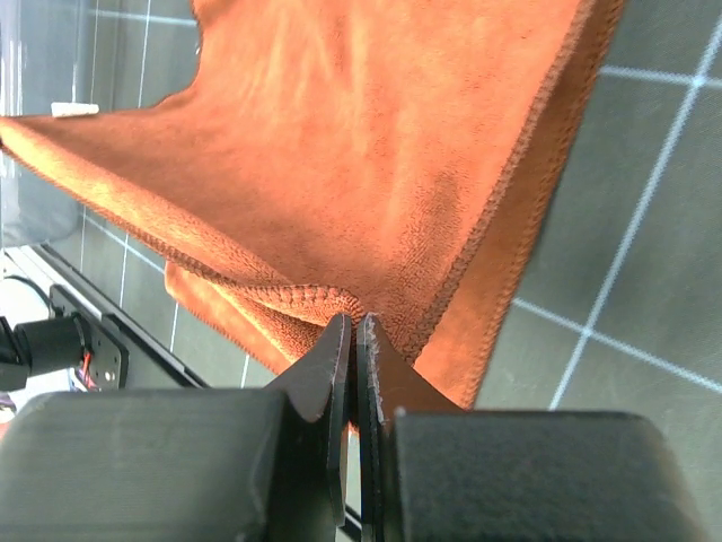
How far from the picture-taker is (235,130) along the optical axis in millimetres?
294

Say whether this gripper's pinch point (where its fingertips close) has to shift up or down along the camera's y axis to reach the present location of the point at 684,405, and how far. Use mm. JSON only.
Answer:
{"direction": "down", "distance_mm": 37}

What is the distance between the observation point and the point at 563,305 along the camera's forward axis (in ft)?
0.669

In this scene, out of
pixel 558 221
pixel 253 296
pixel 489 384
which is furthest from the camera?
pixel 489 384

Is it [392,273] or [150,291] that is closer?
[392,273]

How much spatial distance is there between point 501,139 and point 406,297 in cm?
8.5

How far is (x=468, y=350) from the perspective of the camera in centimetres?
23.0

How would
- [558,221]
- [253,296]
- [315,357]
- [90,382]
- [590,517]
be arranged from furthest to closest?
1. [90,382]
2. [558,221]
3. [253,296]
4. [315,357]
5. [590,517]

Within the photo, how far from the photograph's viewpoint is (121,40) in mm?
423

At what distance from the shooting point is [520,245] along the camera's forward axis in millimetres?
209

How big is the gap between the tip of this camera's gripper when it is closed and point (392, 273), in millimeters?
36

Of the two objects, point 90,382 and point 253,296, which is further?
point 90,382

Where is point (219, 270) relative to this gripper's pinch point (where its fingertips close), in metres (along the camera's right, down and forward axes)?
(-0.058, -0.018, 0.037)

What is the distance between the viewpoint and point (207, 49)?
33.7 cm

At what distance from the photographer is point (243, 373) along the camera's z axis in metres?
0.357

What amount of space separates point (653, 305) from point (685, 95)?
0.084m

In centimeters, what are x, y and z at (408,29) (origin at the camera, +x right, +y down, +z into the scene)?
(2.4, -12.6, 22.9)

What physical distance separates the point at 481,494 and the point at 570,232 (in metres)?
0.193

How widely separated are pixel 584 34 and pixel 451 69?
0.059 m

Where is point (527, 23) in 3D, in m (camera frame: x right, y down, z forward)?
(0.073, -0.110, 0.195)

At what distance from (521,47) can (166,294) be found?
36.1cm

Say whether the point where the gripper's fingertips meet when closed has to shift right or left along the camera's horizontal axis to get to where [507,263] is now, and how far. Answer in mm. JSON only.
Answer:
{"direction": "right", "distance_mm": 72}

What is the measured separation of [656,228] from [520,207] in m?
0.054

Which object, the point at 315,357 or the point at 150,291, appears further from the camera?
the point at 150,291

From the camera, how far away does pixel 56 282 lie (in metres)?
0.580

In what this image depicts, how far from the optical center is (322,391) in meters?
0.083

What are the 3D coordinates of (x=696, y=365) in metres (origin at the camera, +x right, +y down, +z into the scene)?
(0.134, 0.038, 0.175)
